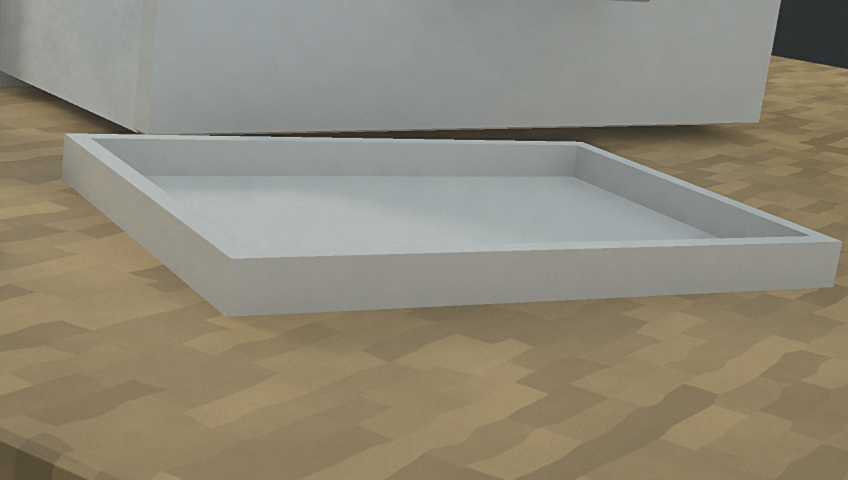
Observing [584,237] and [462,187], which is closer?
[584,237]

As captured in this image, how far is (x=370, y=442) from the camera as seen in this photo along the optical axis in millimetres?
347

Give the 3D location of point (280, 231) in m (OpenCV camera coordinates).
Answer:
(-0.049, -0.003, 0.511)

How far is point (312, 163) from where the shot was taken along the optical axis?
601mm

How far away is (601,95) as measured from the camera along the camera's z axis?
76.4 cm

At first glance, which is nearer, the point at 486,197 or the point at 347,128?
the point at 486,197

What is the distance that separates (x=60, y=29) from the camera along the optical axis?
26.26 inches

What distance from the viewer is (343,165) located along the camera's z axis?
0.61 meters

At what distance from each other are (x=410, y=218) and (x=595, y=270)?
92 millimetres

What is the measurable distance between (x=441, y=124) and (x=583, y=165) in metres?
0.08

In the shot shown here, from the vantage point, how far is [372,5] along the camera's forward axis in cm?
65.9

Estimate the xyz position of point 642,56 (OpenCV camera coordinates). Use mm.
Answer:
(114, -95, 775)

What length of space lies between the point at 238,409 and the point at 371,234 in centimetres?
17.3

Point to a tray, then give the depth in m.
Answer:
(429, 211), 0.567 m

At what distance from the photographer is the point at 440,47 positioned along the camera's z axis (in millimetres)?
689

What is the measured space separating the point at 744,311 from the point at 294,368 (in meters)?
0.18

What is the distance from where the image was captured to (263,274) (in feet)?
1.40

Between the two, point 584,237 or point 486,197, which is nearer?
point 584,237
